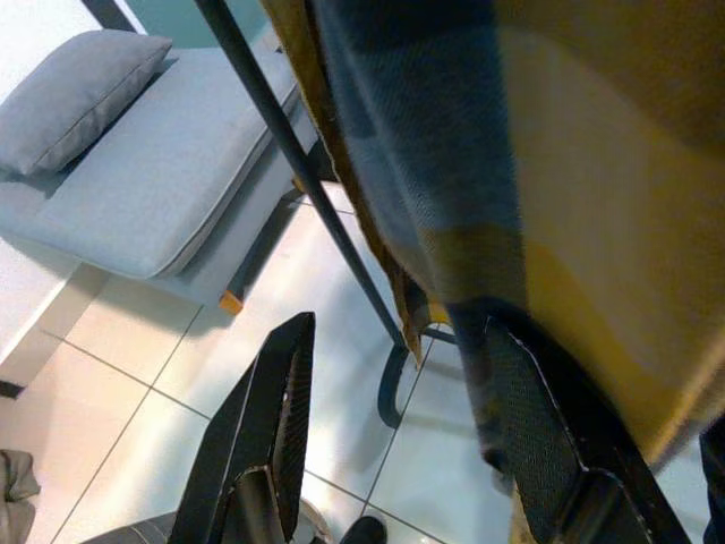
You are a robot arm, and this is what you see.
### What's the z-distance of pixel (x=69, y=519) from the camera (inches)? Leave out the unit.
35.8

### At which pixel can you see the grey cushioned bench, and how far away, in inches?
(x=147, y=170), 33.0 inches

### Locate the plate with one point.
not visible

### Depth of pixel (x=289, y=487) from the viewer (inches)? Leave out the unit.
3.0

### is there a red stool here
no

